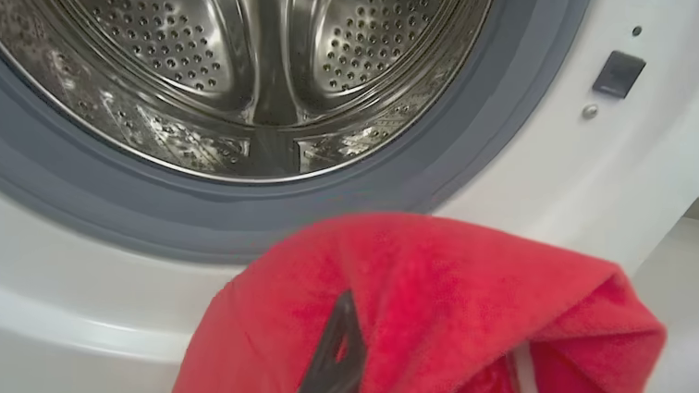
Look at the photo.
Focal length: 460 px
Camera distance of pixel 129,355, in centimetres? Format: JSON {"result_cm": 29.0}
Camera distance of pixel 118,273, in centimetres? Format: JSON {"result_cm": 27.5}
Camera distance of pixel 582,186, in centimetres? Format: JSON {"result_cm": 26.9}
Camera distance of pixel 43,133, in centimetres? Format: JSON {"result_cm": 25.1}
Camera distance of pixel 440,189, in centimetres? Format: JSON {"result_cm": 26.1}
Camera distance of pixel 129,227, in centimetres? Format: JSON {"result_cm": 25.8}
